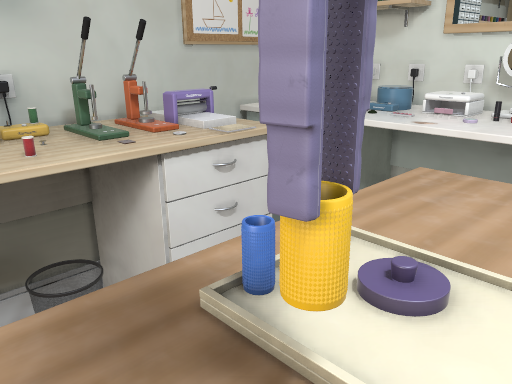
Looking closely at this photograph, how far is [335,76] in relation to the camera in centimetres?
22.3

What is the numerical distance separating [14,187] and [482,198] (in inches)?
62.48

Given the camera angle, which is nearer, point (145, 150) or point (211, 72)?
point (145, 150)

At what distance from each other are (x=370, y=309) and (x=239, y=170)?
129.6 centimetres

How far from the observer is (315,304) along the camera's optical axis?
0.225 m

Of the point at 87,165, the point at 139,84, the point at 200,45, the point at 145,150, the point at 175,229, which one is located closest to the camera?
the point at 87,165

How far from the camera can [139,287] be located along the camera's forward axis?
0.389 m

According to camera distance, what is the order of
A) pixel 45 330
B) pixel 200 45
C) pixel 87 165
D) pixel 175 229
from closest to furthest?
1. pixel 45 330
2. pixel 87 165
3. pixel 175 229
4. pixel 200 45

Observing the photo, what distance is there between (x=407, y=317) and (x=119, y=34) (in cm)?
180.0

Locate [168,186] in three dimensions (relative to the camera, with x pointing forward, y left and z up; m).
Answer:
(1.410, 0.285, 0.018)

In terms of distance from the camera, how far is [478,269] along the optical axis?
0.379 m

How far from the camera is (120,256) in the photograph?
1767 mm

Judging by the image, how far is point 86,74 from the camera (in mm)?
1753

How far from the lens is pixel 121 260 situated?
1.769 m

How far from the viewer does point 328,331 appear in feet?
1.019

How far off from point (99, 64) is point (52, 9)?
0.255 metres

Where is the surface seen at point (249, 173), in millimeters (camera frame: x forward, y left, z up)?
(1652, 25, 71)

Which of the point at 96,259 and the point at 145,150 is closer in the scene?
the point at 145,150

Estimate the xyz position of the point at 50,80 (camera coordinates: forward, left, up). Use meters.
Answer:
(1.664, 0.789, 0.428)

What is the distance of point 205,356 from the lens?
30.0 cm

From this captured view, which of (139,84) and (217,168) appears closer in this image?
(217,168)

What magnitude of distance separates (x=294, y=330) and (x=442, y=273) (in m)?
0.142

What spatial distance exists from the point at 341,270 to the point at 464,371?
0.396 ft
